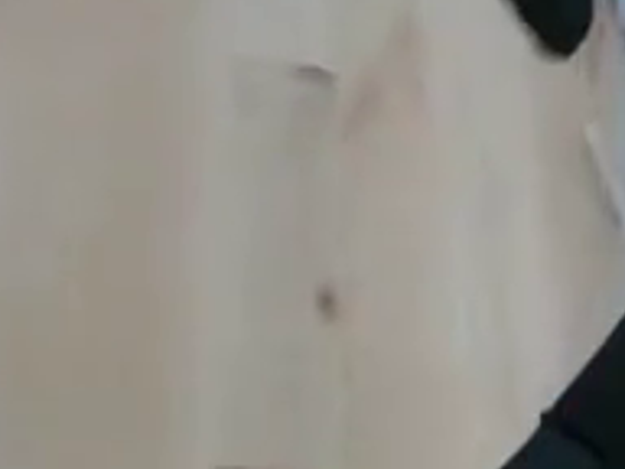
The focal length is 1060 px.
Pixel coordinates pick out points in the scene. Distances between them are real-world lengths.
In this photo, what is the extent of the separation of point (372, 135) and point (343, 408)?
0.364 ft

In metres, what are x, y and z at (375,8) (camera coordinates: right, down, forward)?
(0.028, -0.096, 0.452)

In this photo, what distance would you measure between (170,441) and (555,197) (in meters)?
0.183

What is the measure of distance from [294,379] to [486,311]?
80mm

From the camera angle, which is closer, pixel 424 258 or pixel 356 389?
pixel 356 389

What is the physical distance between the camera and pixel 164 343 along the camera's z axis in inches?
14.56

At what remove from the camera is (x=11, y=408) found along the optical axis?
35.0cm

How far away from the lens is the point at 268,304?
0.385 meters

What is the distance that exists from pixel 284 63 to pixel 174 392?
0.137 metres

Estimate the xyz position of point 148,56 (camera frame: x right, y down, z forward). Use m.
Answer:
(-0.058, -0.066, 0.412)

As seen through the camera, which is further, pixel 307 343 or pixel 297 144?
pixel 297 144

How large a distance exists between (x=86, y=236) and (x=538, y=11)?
0.251m

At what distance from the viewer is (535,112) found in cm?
45.5

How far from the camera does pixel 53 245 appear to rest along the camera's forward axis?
37.4cm

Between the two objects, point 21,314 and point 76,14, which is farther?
point 76,14

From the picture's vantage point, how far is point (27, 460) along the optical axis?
0.345m

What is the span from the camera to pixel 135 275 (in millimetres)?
377

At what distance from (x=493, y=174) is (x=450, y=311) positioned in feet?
0.215

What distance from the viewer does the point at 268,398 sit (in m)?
0.371

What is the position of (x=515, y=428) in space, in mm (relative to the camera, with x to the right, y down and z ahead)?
(76, 72, 391)

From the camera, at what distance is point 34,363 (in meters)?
0.357
